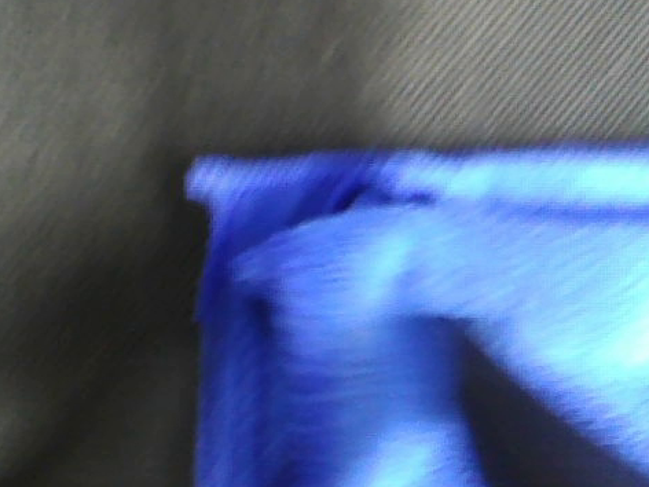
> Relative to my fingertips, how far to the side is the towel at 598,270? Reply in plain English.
Measured sideways from the fingers, the position of the towel at 598,270 is 5.5 cm to the right.
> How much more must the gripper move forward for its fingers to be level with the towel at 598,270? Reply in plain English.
Counting only the direction the gripper points, the towel at 598,270 is ahead of the jaw tips by 1.7 cm.
